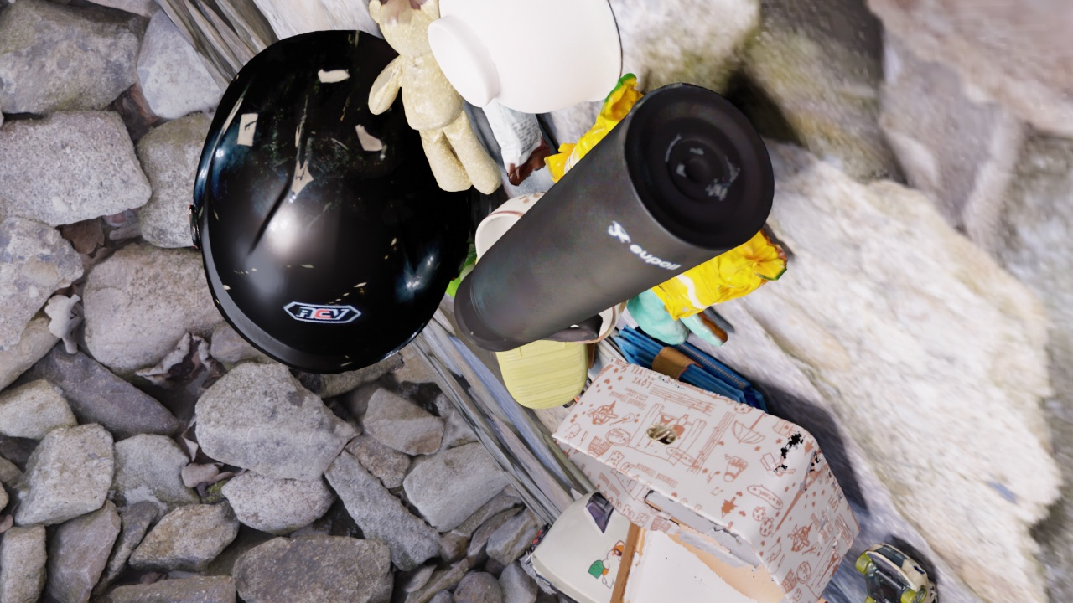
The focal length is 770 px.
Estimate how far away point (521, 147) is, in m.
0.570
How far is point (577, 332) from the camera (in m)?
0.494
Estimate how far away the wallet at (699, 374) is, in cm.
58.4
